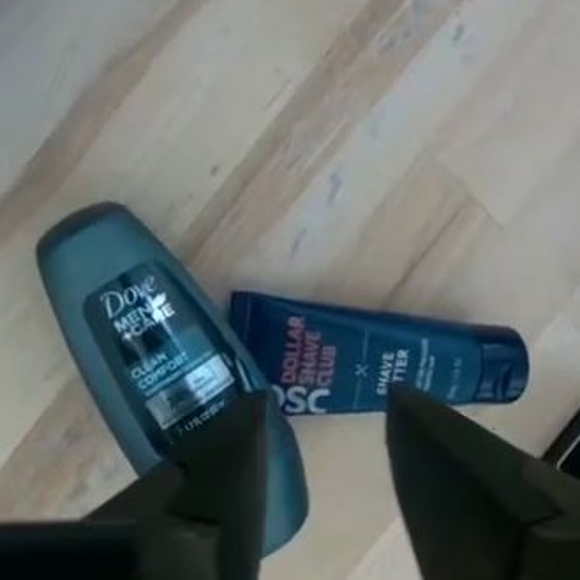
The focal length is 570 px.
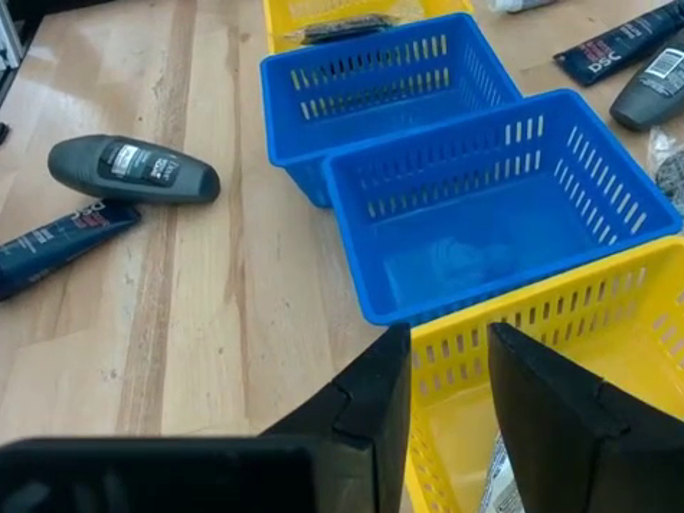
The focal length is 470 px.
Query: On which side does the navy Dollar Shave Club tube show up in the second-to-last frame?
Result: Right.
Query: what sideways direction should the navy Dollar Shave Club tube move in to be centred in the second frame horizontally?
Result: Right.
